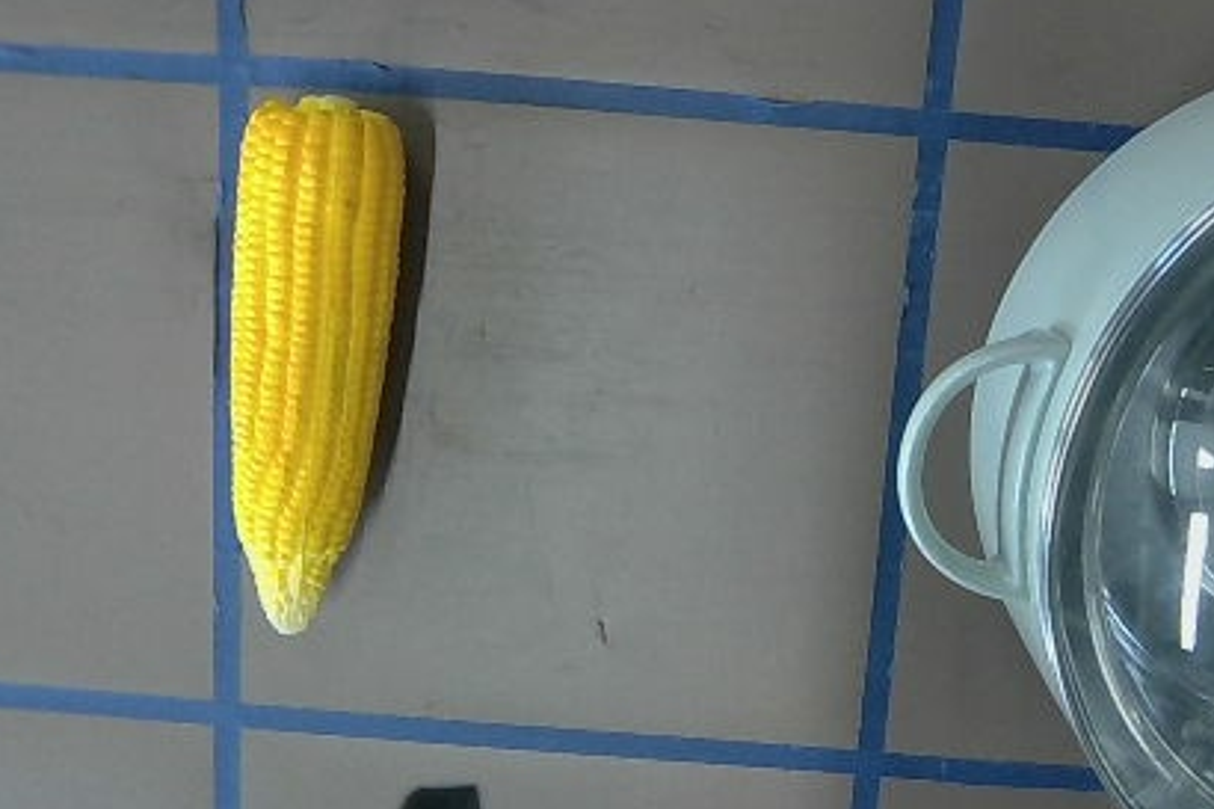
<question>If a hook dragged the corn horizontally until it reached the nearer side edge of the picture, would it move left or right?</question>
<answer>Left.</answer>
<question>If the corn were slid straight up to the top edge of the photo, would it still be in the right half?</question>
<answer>No.</answer>
